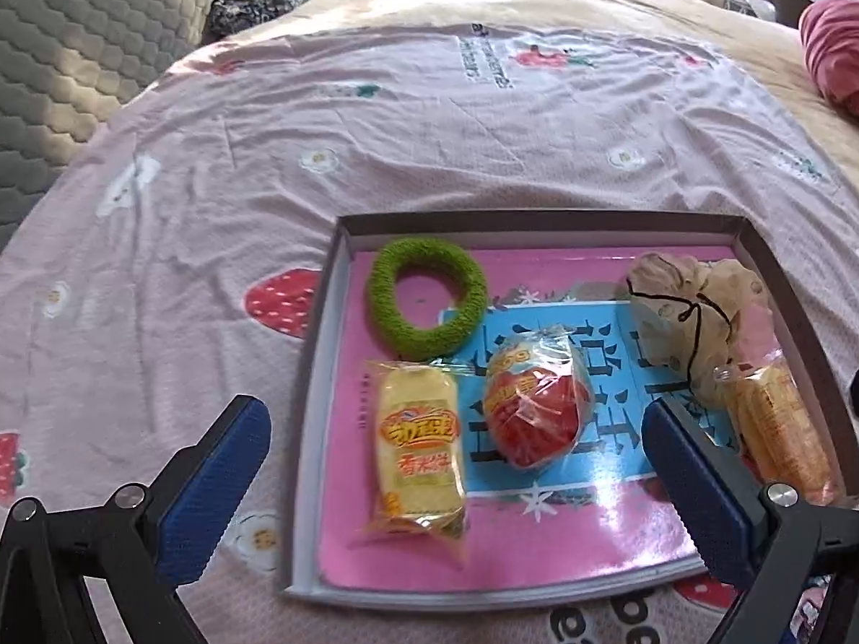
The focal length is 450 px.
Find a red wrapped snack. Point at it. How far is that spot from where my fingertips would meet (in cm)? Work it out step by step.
Where the fingertips would meet: pixel (459, 386), depth ~ 13.1 cm
Red wrapped snack: pixel (535, 403), depth ~ 17.5 cm
Forward = object depth - fingertip depth = 17.5 - 13.1 = 4.4 cm
Right of the fingertips ~ 3.1 cm
Down from the fingertips ~ 2.0 cm
Straight-line distance = sqrt(forward**2 + right**2 + down**2) = sqrt(4.4**2 + 3.1**2 + 2.0**2) = 5.7 cm
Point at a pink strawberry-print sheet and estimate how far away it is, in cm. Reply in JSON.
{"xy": [468, 120], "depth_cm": 41.1}
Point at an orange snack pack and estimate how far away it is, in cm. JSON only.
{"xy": [782, 429], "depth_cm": 17.5}
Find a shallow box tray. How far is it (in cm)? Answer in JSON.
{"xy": [323, 353], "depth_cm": 23.3}
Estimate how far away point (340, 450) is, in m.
0.21
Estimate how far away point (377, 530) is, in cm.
18.1
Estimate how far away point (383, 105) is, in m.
0.44
